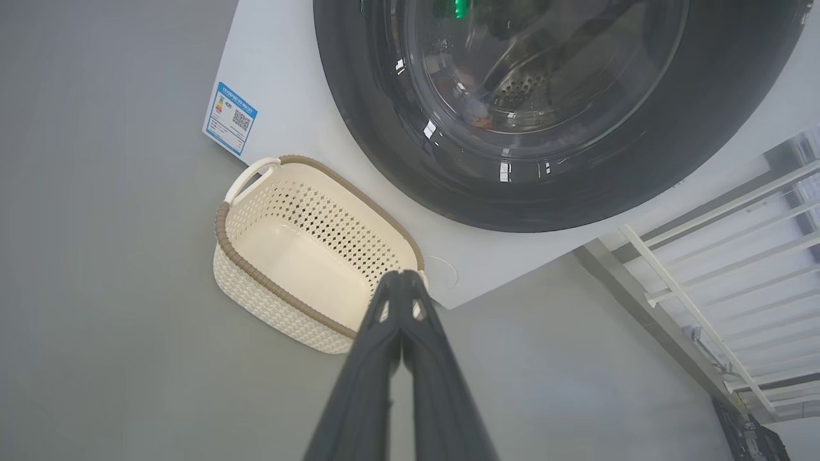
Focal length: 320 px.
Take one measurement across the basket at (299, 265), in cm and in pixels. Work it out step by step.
Physical size ≈ 23.1 cm
Opposite edges: (260, 319), (357, 189)
Size in the image = √((357 - 260)² + (319 - 189)²) = 162 px
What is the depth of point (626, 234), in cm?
136.6
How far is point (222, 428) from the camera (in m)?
0.349
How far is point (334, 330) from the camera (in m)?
0.374
